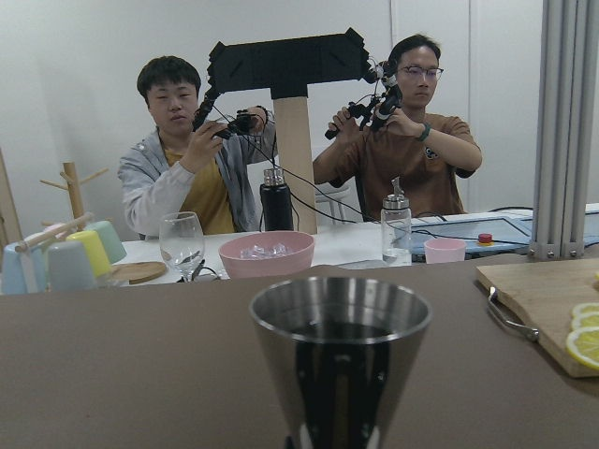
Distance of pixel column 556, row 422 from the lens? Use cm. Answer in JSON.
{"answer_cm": 32.7}
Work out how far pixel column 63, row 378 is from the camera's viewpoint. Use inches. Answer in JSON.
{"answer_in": 17.7}
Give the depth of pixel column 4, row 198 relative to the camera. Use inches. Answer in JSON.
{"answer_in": 75.4}
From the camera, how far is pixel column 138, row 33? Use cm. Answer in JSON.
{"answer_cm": 234.4}
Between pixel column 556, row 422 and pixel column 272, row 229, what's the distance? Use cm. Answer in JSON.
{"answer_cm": 77.7}
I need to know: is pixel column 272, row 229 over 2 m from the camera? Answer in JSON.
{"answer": false}
